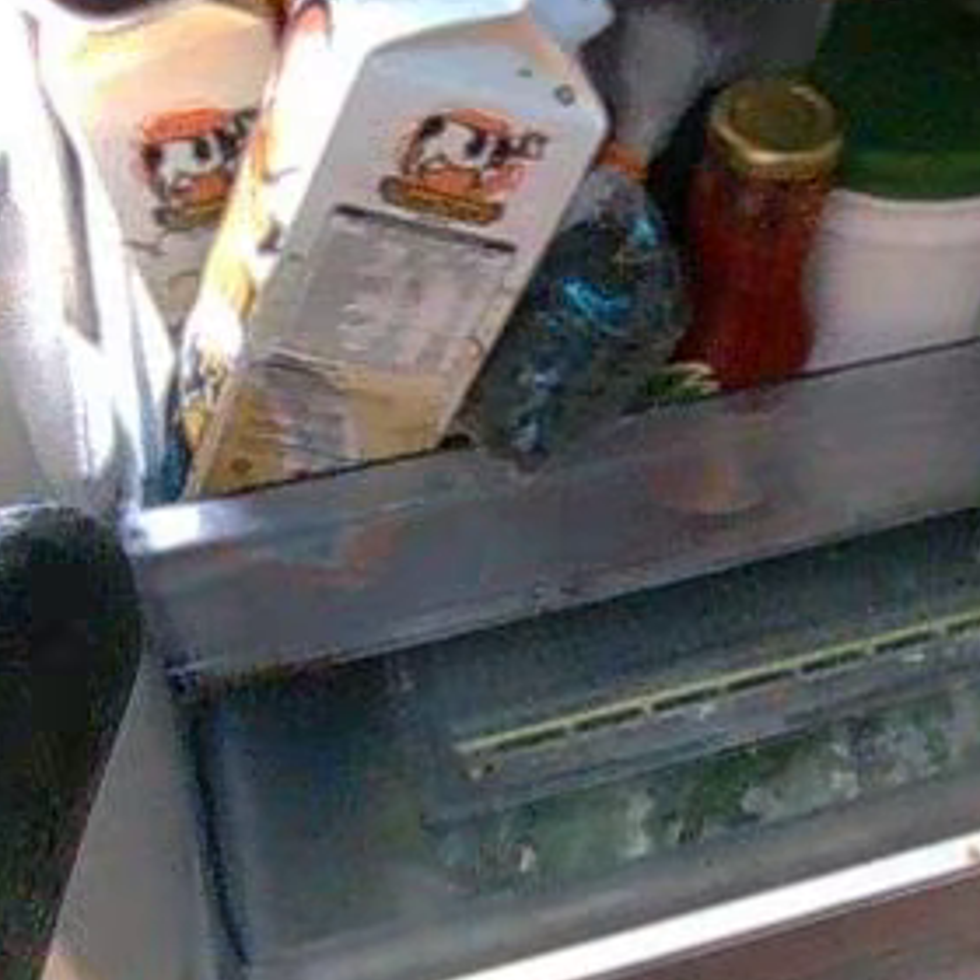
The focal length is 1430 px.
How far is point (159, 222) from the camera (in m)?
0.447
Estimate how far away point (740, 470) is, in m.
0.468
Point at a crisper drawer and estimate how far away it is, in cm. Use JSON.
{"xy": [491, 971], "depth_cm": 45.4}
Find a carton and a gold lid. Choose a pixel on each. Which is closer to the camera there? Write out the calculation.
Carton: pixel (428, 131), depth ≈ 34.6 cm
Gold lid: pixel (778, 131), depth ≈ 39.5 cm
Comparison: 34.6 < 39.5
Answer: carton
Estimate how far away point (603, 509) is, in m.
0.459
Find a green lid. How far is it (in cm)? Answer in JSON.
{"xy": [957, 103], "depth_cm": 42.0}
